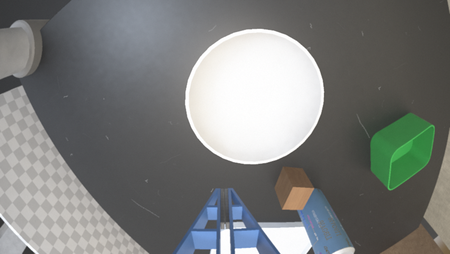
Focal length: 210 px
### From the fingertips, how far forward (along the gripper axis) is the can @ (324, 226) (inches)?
Roughly 2.4 inches.

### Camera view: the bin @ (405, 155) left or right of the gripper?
Right.

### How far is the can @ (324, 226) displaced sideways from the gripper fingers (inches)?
5.5 inches right.

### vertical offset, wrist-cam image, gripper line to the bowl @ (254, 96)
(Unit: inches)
1.0 inches up.

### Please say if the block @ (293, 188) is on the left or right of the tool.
Right.

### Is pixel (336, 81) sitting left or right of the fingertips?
Right.

